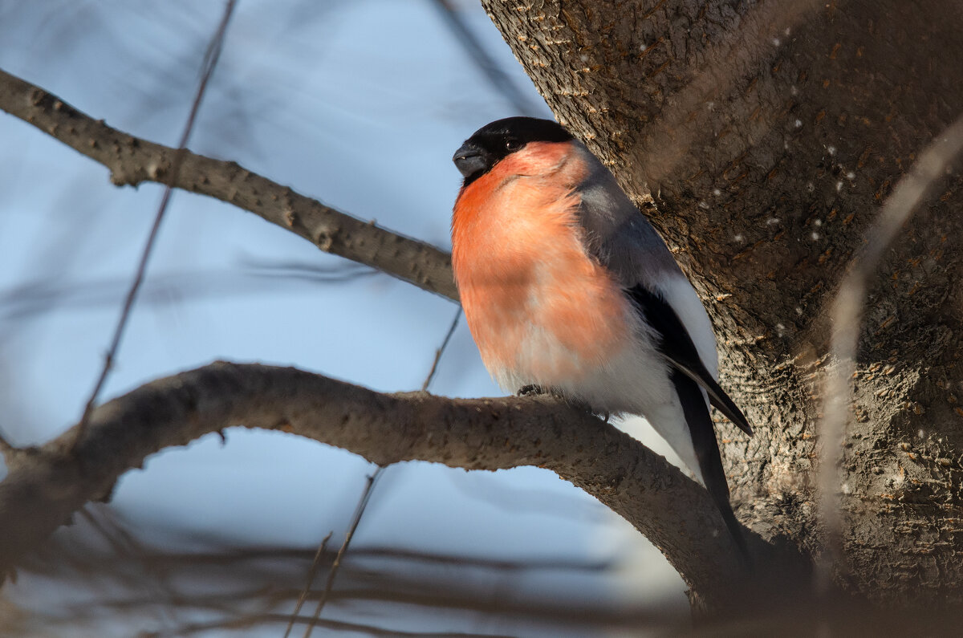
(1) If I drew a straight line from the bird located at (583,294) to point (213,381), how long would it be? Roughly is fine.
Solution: 5 inches
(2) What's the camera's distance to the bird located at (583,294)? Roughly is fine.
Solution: 13 inches
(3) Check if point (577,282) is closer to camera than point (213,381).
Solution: no
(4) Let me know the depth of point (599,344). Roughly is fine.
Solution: 13 inches
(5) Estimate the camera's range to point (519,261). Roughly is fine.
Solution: 13 inches
